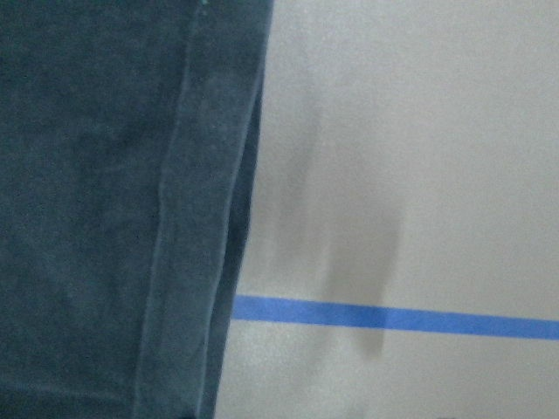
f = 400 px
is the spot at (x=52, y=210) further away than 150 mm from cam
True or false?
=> false
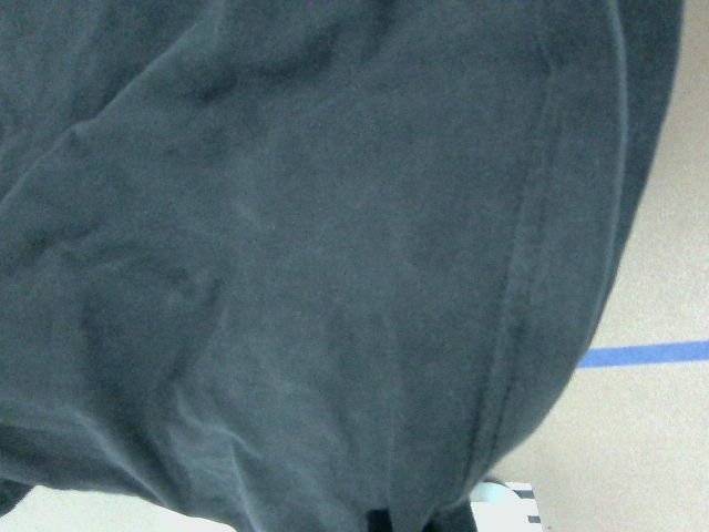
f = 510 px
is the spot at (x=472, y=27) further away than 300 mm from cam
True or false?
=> false
